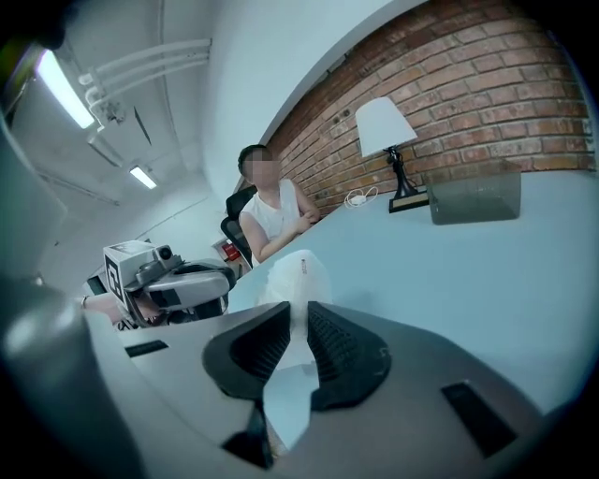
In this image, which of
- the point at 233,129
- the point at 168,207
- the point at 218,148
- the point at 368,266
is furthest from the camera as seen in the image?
the point at 168,207

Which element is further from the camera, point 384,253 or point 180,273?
point 384,253

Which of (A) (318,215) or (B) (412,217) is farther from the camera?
(A) (318,215)

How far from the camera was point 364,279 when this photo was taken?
0.244 meters

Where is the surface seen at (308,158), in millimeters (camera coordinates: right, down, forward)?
(53, -529, 894)

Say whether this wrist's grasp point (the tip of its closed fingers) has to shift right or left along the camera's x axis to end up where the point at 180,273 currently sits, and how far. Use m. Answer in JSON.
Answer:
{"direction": "left", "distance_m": 0.145}

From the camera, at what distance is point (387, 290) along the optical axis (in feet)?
0.645

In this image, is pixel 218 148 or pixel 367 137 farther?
pixel 218 148

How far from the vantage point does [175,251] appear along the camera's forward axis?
337.8 centimetres

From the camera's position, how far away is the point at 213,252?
3900 mm

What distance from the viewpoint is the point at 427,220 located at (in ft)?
0.931

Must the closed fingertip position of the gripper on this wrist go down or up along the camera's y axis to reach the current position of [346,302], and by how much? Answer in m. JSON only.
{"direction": "down", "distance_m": 0.057}

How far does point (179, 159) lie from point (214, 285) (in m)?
4.372

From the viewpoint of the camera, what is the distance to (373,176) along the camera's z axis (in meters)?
0.639

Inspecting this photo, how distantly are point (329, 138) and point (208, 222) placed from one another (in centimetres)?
431.2

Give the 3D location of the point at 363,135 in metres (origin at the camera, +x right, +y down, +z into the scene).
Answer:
(0.223, -0.360, 0.418)

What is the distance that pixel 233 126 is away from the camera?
1.100 meters

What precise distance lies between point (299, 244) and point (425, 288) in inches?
17.76

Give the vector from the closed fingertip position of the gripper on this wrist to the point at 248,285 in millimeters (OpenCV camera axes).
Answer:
(-168, 113, 342)

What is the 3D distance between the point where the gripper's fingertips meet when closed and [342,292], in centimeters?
16.8

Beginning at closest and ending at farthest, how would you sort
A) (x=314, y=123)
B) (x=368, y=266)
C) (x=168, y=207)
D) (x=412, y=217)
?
(x=368, y=266) → (x=412, y=217) → (x=314, y=123) → (x=168, y=207)

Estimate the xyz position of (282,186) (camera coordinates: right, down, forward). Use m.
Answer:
(-0.111, -0.302, 0.829)

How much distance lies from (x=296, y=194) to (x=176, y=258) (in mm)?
761

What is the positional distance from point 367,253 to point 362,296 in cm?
12.4

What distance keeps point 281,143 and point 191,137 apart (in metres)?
2.905

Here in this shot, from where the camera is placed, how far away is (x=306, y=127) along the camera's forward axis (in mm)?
756

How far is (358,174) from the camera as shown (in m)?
0.695
